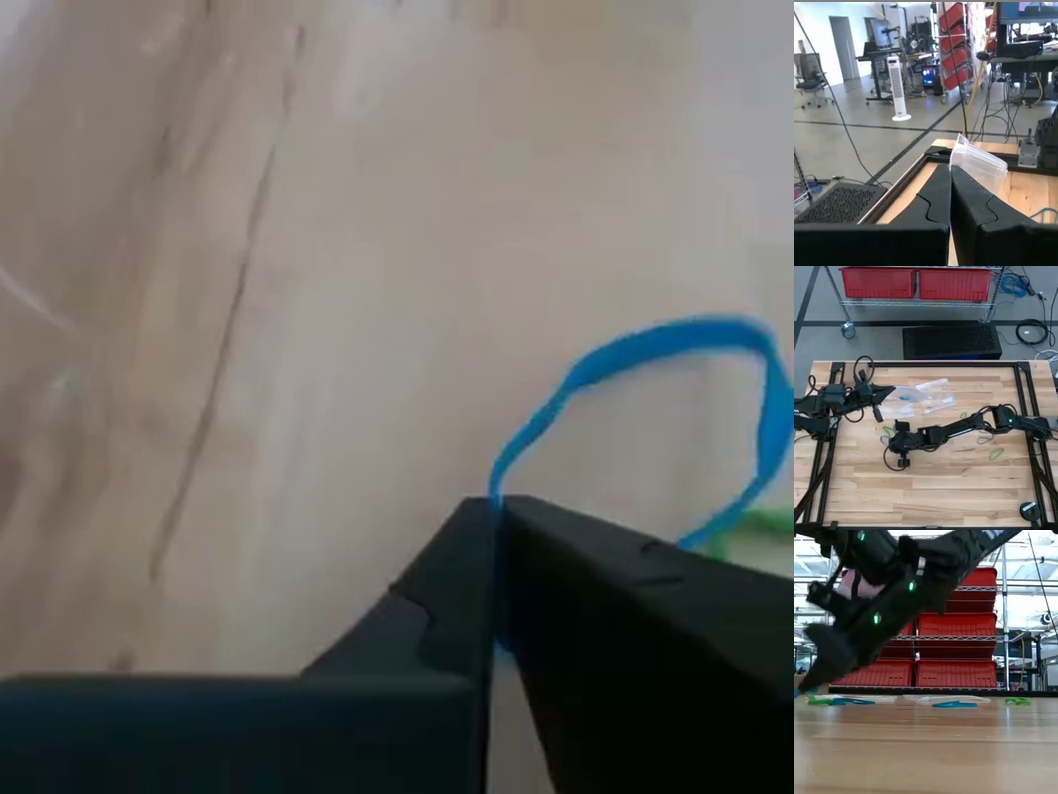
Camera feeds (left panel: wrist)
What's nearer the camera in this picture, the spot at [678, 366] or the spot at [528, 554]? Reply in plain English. Looks like the spot at [528, 554].
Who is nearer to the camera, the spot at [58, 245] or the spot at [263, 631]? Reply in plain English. It's the spot at [263, 631].
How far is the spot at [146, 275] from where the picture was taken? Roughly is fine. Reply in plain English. Depth: 14cm.
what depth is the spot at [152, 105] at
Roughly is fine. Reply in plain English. I'd estimate 16cm.
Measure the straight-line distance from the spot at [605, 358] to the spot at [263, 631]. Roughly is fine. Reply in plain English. 8cm or so.
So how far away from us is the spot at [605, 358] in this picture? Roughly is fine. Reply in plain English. It's roughly 14cm from the lens.
